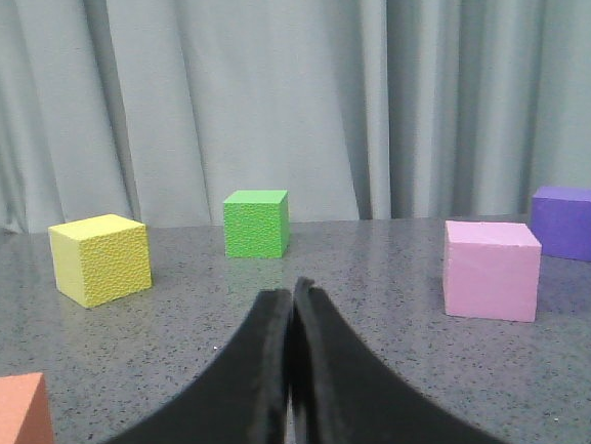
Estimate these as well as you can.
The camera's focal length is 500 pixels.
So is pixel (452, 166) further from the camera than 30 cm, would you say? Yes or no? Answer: yes
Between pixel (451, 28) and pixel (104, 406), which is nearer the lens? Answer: pixel (104, 406)
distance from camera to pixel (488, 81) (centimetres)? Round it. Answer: 64
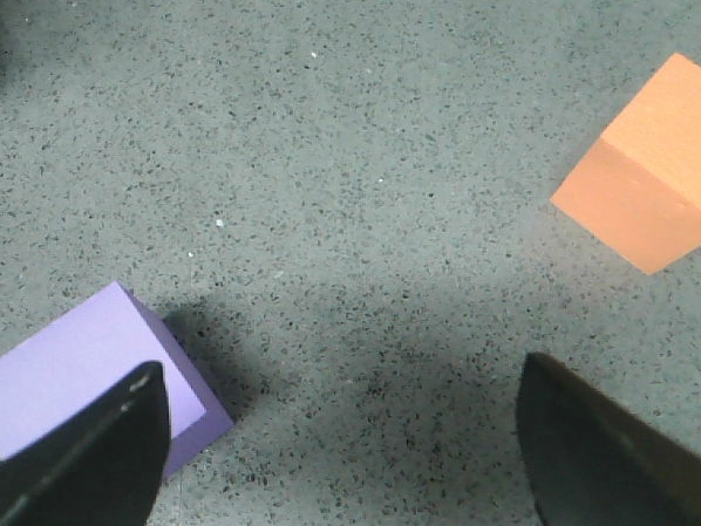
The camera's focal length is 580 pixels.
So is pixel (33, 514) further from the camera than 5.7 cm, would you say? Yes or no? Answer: yes
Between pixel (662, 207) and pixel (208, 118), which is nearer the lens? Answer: pixel (662, 207)
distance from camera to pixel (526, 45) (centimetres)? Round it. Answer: 33
